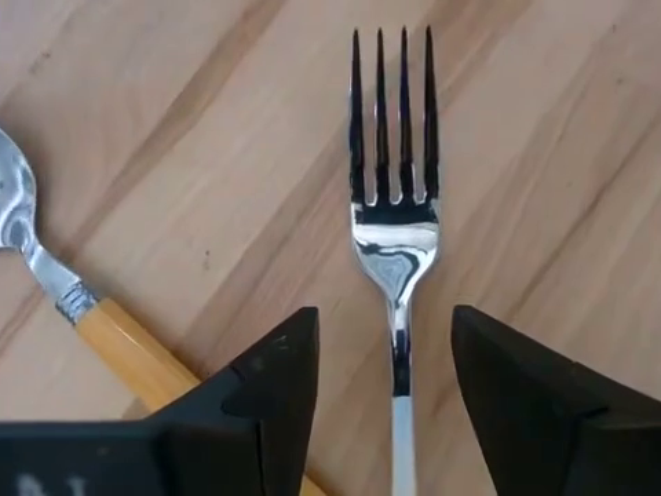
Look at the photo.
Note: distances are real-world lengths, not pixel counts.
How far is the spot at pixel (260, 75) located from the spot at pixel (621, 36)?

Straight line: 11 centimeters.

How much farther into the scene does the spot at pixel (621, 36) lie than the spot at pixel (616, 469)?

I'd say 8 centimeters.

I'd like the distance from the camera to the spot at pixel (237, 335).

The depth is 13 centimeters.

If I'm looking through this camera, how far away is the spot at pixel (302, 59)?

About 13 centimeters from the camera.

Judging from the image, how far is the spot at pixel (237, 335) from the spot at pixel (302, 59)?

Around 8 centimeters, point to point.

Let me know the depth of the spot at pixel (641, 174).

12 centimeters from the camera.

the depth at the spot at pixel (260, 75)?

It's roughly 14 centimeters from the lens.

